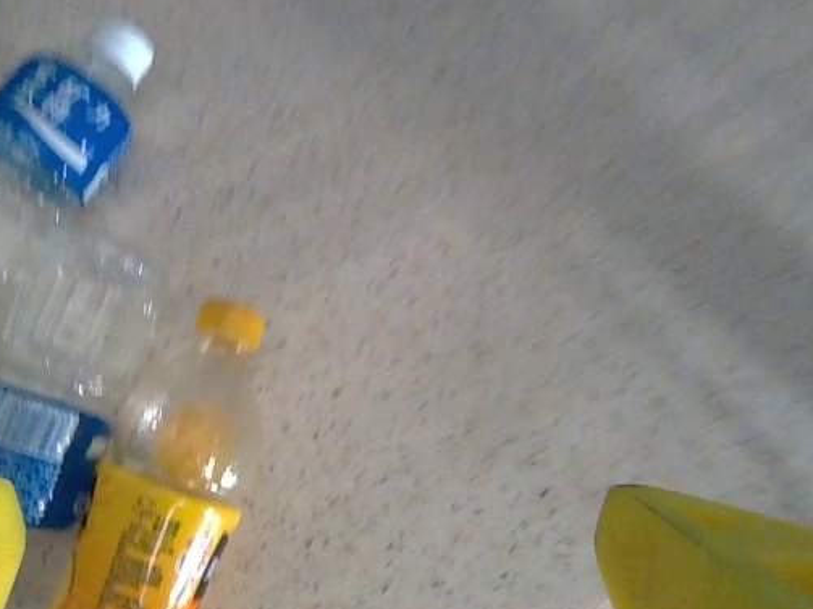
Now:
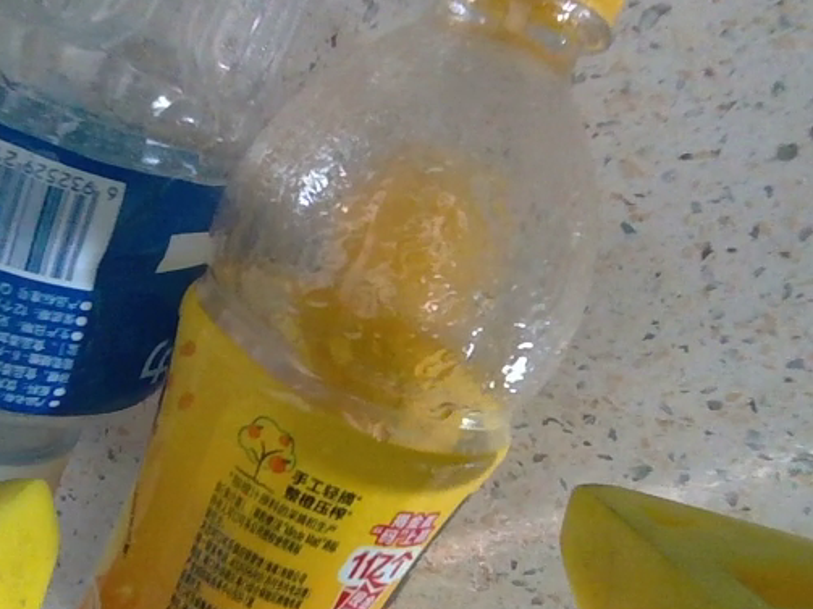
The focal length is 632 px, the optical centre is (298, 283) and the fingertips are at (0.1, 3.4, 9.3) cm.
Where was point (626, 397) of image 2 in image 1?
[297, 506]
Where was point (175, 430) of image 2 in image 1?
[100, 516]
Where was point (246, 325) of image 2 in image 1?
[132, 464]
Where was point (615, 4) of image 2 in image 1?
[255, 345]
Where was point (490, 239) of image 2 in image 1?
[225, 431]
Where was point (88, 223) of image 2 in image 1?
[64, 434]
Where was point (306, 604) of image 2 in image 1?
[161, 585]
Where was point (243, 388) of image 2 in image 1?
[132, 486]
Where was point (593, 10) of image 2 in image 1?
[248, 347]
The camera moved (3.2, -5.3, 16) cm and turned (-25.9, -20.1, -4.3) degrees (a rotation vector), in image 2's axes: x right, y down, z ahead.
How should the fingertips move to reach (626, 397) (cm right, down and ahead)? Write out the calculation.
Match in image 1: (297, 506)
Lens distortion: small
With the camera's turn undone = (297, 506) rotated by (25.9, 20.1, 4.3) degrees = (519, 221)
Parallax in y = 221 - 397 = -176 px
Pixels from centre = 221 - 283 = -62 px
Depth = (focal length × move down - pixels from centre × move ahead) / parallax = (632 × (-5.3) - (-62) × 16) / (-176) = (-3349.6 - (-992)) / (-176) = -2357.6 / (-176) = 13.4 cm
Right of the camera = (x - centre x) × depth / focal length = (626 - 298) × 13.4 / 632 = 7.0 cm
Down from the camera = (y - centre y) × depth / focal length = (397 - 283) × 13.4 / 632 = 2.4 cm
Offset = (right, down, depth) - fingertips = (7.0, 2.4, 13.4) - (0.1, 3.4, 9.3) = (6.9, -1.0, 4.1) cm
Between the fingers? no
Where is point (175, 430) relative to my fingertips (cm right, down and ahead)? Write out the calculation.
Match in image 1: (100, 516)
Lens distortion: small
With the camera's turn undone = (100, 516) rotated by (25.9, 20.1, 4.3) degrees = (331, 208)
Parallax in y = 208 - 430 = -222 px
Pixels from centre = 208 - 283 = -75 px
Depth = (focal length × move down - pixels from centre × move ahead) / parallax = (632 × (-5.3) - (-75) × 16) / (-222) = (-3349.6 - (-1200)) / (-222) = -2149.6 / (-222) = 9.7 cm
Right of the camera = (x - centre x) × depth / focal length = (175 - 298) × 9.7 / 632 = -1.9 cm
Down from the camera = (y - centre y) × depth / focal length = (430 - 283) × 9.7 / 632 = 2.3 cm
Offset = (right, down, depth) - fingertips = (-1.9, 2.3, 9.7) - (0.1, 3.4, 9.3) = (-2.0, -1.1, 0.4) cm
Between the fingers? maybe
